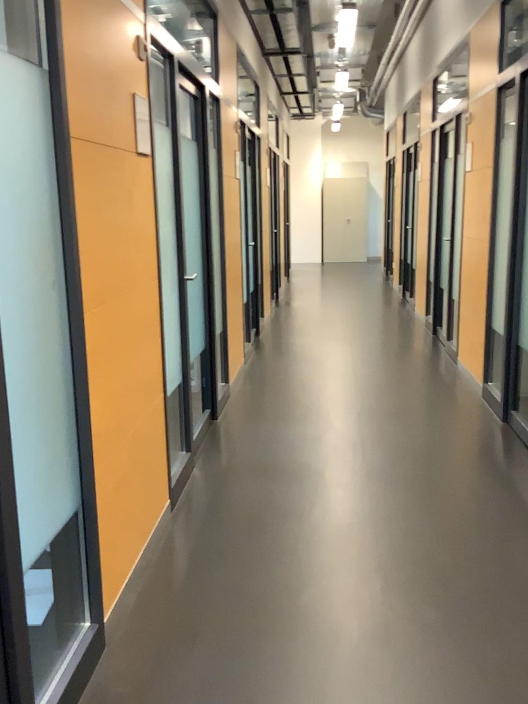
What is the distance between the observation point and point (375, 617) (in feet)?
8.53

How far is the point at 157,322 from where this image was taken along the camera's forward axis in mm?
3217

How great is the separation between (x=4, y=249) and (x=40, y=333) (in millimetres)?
355

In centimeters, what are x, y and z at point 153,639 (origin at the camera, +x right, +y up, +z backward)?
(-36, -94, -250)

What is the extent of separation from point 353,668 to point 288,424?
8.71ft

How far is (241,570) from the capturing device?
297cm

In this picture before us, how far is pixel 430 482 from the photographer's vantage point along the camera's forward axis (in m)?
3.84

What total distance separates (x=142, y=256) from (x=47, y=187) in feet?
2.59

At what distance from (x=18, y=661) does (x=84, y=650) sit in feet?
1.78

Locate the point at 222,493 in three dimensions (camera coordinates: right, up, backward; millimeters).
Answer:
(-204, -699, -3802)

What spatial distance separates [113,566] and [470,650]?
118 cm

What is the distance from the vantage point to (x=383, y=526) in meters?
3.34

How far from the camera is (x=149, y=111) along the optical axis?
3.23 metres

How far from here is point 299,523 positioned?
341cm

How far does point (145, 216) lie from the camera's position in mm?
2923

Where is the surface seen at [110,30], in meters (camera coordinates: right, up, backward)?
(-0.50, 1.04, -2.52)

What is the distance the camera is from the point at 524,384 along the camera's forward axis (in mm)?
4177

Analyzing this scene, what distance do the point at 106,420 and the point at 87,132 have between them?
2.93ft
